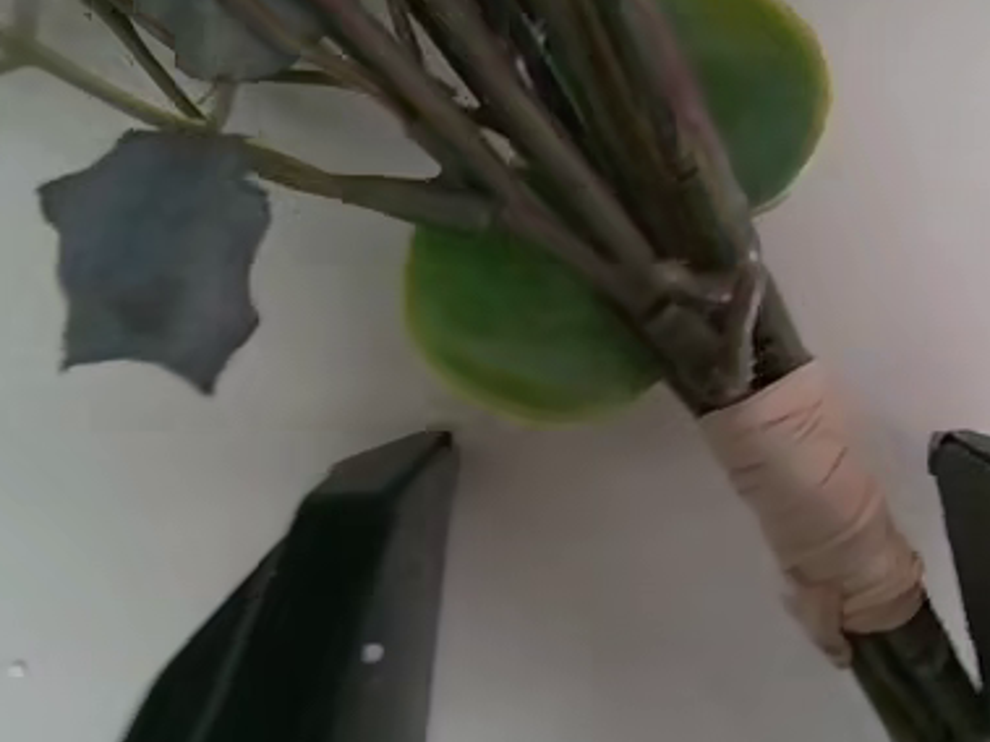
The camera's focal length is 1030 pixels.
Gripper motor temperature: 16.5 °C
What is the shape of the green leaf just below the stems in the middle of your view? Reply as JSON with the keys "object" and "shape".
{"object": "green leaf", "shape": "rounded"}

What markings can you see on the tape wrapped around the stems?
The tape has creases and thin dark lines running across it.

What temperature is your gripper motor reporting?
The gripper motor is reporting 16.5 °C.

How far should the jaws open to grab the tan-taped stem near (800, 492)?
0.5 inches

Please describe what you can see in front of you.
A bunch of plant stems, bound together with pale tan tape, runs diagonally across a plain whitish surface. Rounded green leaves and a darker grey-green leaf with pointed edges can be seen around the stems. Two dark gripper fingers reach in from the bottom and the right edge.

